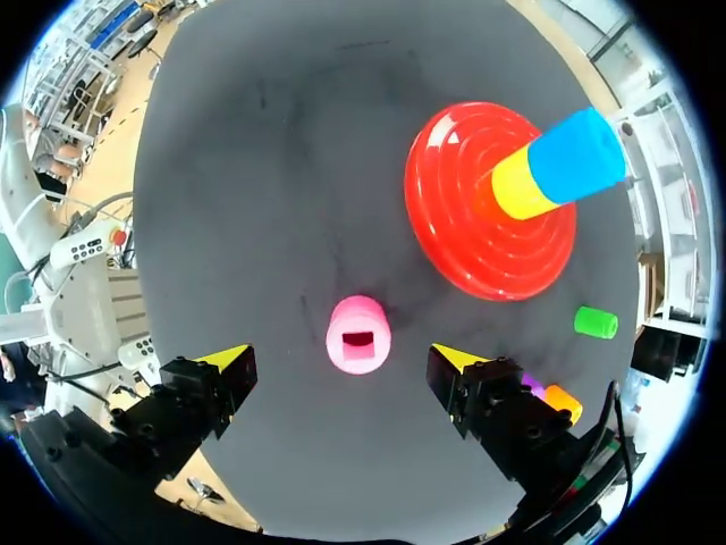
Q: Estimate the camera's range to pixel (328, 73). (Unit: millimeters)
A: 173 mm.
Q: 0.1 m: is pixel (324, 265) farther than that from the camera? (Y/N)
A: Y.
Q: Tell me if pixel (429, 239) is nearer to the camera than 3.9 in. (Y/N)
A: N.
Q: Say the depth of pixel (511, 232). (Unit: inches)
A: 5.7 in.
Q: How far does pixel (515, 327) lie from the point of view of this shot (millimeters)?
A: 171 mm.
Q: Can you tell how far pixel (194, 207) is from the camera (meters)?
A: 0.178 m.
